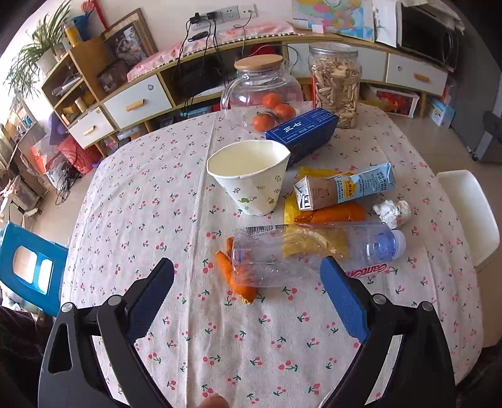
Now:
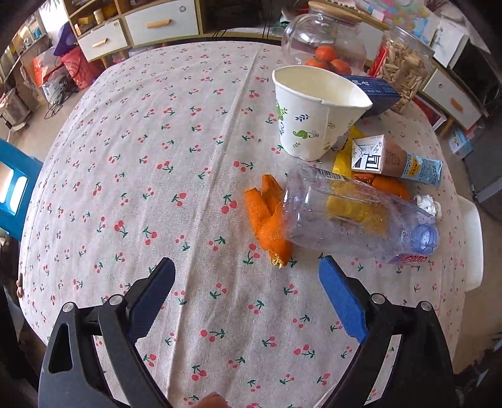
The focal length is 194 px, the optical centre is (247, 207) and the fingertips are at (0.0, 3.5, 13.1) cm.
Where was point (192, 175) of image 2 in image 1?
[180, 250]
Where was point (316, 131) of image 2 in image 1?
[252, 195]
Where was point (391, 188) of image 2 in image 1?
[335, 215]
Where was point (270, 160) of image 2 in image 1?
[233, 224]
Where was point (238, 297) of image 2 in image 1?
[225, 330]
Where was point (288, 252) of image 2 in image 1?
[250, 293]
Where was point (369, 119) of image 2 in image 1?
[318, 151]
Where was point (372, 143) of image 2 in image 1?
[303, 185]
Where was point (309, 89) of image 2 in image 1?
[238, 163]
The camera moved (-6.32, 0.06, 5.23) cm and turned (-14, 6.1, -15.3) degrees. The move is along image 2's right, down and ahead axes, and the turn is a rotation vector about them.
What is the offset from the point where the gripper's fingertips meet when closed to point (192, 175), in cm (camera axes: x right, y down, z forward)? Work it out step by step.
In image 1: (180, 250)
Lens distortion: too large to triangulate
Depth ≈ 17.7 cm
Right of the camera ≈ -5.2 cm
Down from the camera ≈ -3.1 cm
Offset = (right, down, depth) - fingertips = (-5.2, -3.1, 17.7) - (0.0, 3.5, 13.1) = (-5.2, -6.6, 4.6) cm
Between the fingers? no
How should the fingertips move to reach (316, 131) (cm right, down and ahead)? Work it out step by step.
In image 1: (252, 195)
Lens distortion: too large to triangulate
Depth ≈ 14.4 cm
Right of the camera ≈ 5.8 cm
Down from the camera ≈ -6.3 cm
Offset = (right, down, depth) - fingertips = (5.8, -6.3, 14.4) - (0.0, 3.5, 13.1) = (5.8, -9.8, 1.3) cm
Between the fingers? no
